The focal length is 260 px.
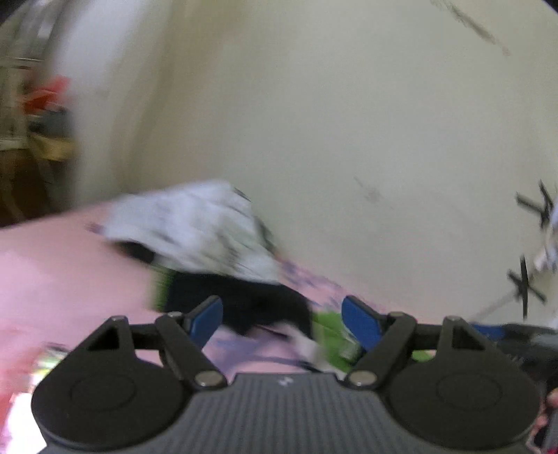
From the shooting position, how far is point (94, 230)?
31.1 cm

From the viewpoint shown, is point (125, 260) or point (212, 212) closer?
point (125, 260)

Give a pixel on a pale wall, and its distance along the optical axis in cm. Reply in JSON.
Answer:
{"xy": [349, 122], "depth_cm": 45.2}

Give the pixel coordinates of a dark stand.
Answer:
[527,279]

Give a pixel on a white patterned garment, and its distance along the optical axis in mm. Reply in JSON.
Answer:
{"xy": [195, 227], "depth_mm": 352}

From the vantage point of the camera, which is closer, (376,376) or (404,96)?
(376,376)

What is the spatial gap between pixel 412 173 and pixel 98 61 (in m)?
0.688

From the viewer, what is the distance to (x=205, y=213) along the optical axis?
0.379 metres

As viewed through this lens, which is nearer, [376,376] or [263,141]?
[376,376]

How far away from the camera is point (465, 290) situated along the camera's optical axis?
0.500 metres

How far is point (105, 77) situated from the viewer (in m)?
0.358

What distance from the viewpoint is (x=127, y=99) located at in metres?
0.449

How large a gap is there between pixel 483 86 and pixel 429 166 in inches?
9.67

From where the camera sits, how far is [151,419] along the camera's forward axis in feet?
0.134

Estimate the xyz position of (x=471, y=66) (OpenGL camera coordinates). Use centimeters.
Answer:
(39.9, 37.4, -35.6)

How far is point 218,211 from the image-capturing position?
1.295ft

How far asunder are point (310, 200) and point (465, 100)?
1.333 ft

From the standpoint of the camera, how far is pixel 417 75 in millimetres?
394

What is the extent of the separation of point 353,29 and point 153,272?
57.0cm

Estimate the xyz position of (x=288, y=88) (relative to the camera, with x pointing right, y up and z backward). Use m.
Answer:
(0.005, 0.299, -0.450)

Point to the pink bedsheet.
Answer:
(52,272)
